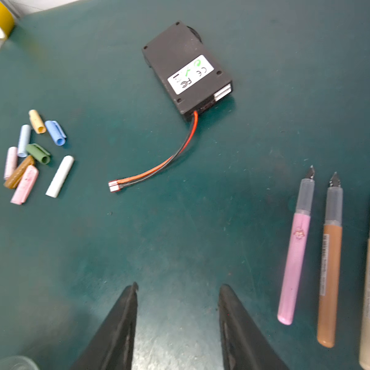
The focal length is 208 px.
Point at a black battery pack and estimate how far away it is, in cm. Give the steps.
Location: (188, 70)
Opposite edges: (164, 86), (209, 53)
Apparent size = √((209 − 164)² + (86 − 53)²) = 56 px
Actual size ≈ 6.6 cm
Depth = focal length × actual size ÷ apparent size = 208 × 6.6 ÷ 56 = 24.5 cm
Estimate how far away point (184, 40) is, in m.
0.275
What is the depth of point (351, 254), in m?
0.163
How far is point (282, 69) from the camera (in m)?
0.242
